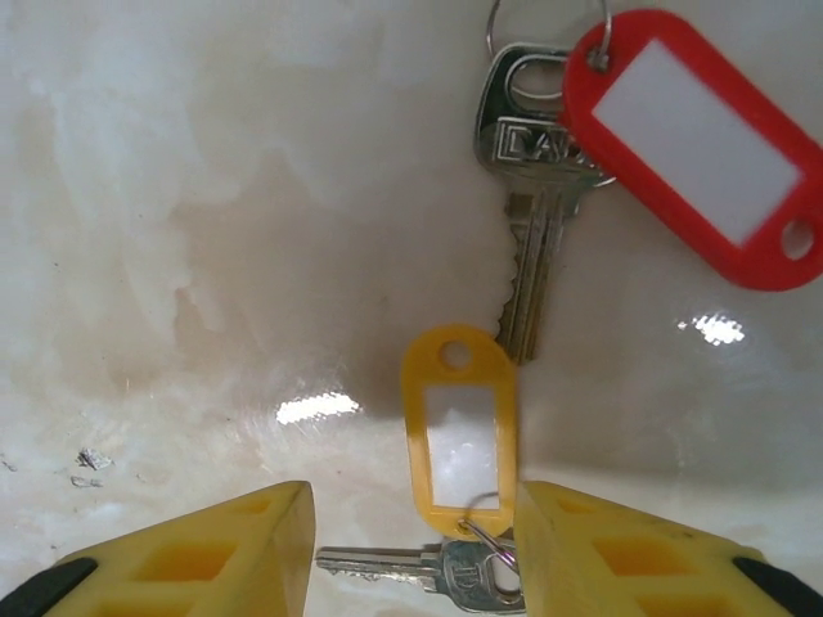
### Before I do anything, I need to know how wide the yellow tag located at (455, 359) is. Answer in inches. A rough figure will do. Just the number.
1

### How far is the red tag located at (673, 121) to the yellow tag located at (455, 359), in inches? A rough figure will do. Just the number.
2

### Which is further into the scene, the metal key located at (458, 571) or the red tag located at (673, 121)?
metal key

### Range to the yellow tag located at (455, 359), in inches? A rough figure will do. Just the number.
4

